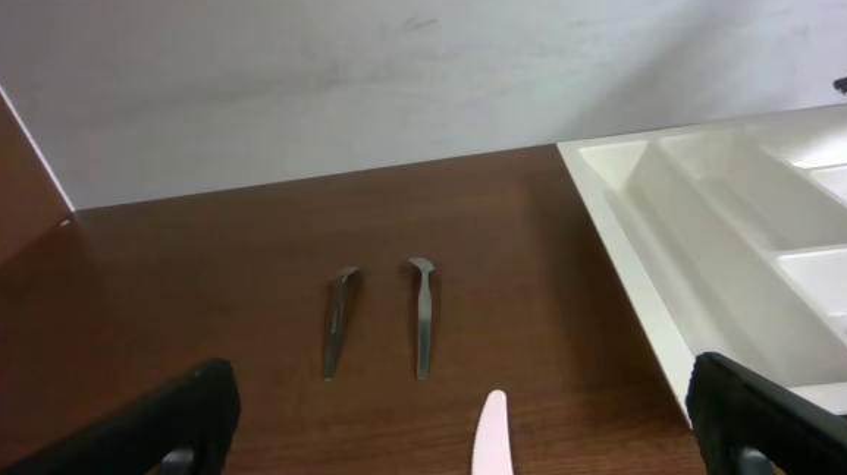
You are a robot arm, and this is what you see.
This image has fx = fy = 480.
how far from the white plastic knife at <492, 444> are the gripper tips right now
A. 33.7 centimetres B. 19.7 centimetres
B
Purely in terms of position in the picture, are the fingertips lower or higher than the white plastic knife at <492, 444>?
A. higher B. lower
A
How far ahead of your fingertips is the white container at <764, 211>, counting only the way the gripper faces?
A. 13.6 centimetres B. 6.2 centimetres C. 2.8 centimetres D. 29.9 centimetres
D
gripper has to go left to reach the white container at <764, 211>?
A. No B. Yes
A
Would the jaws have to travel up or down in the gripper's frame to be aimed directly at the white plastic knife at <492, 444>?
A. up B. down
B
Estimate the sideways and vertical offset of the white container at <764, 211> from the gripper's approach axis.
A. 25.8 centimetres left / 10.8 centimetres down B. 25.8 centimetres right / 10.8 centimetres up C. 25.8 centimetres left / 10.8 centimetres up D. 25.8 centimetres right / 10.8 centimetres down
D
